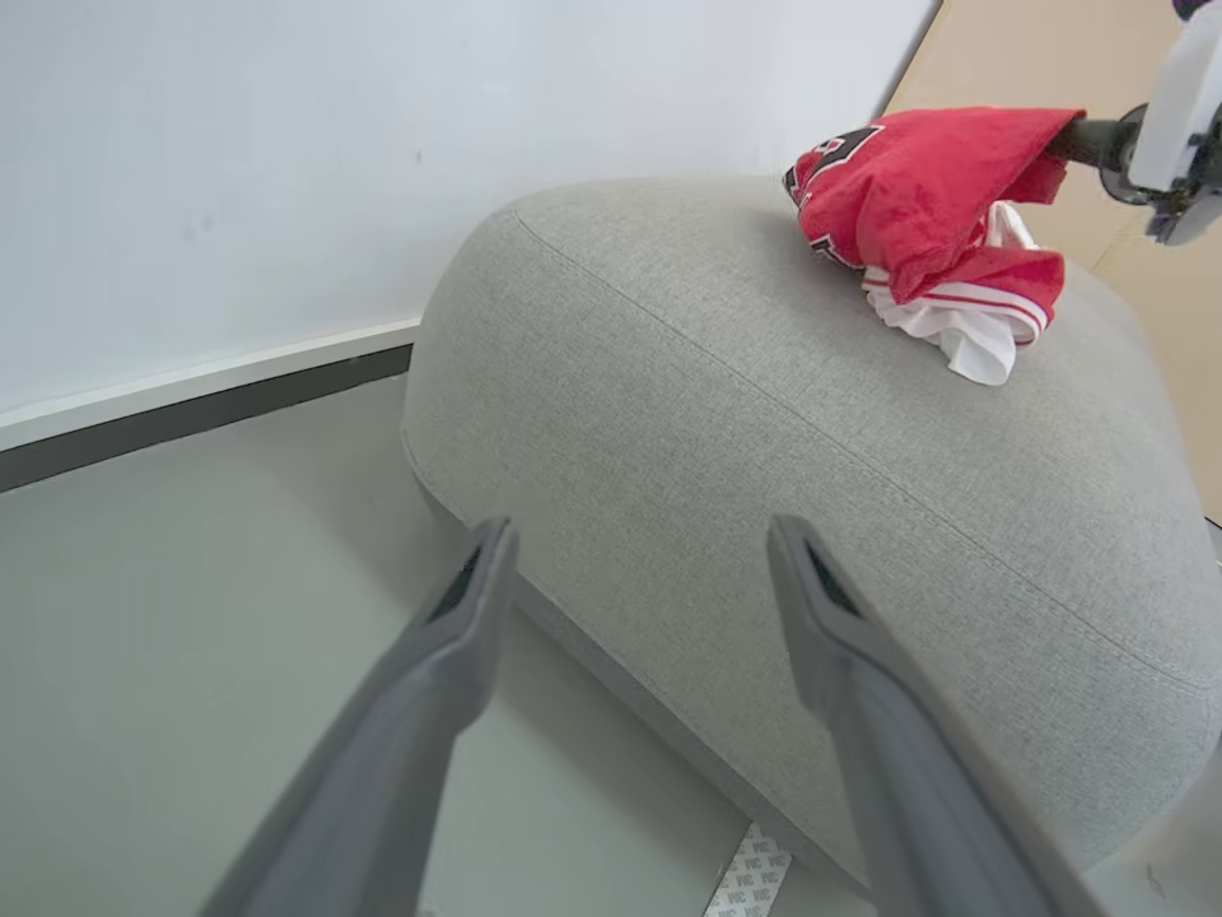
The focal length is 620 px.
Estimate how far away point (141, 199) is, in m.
0.432
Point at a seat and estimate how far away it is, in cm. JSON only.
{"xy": [780, 420], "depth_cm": 34.2}
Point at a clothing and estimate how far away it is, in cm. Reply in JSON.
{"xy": [919, 192], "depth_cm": 33.8}
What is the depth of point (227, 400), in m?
0.586
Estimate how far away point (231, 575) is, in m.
0.496
